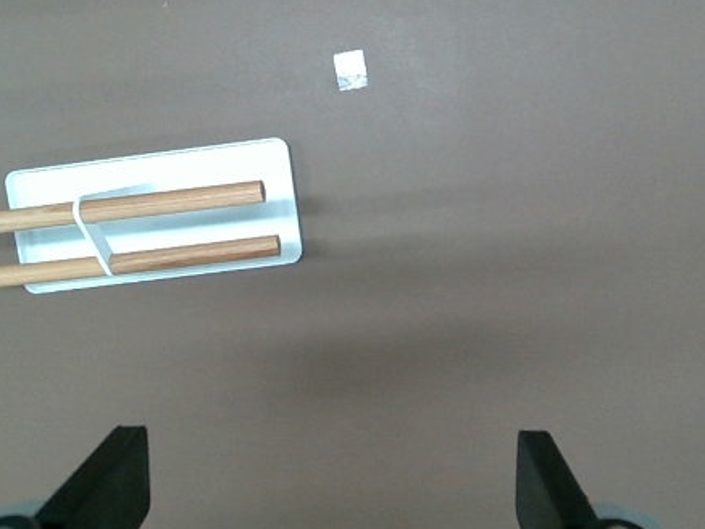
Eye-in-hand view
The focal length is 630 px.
Q: How should I move — left/right, up/down — so the gripper aims at the white tray at pixel (263, 158)? No need to be exact.
A: Adjust 8 cm left and 7 cm up.
Q: What is the Euclidean distance from the gripper fingertips to the wooden rod at pixel (192, 199)? No need to be exact.
A: Estimated at 26 cm.
Q: If we only count the gripper's forward direction, how far is the white tray at pixel (263, 158) from the fingertips? No need to be exact.
A: Around 37 cm forward.
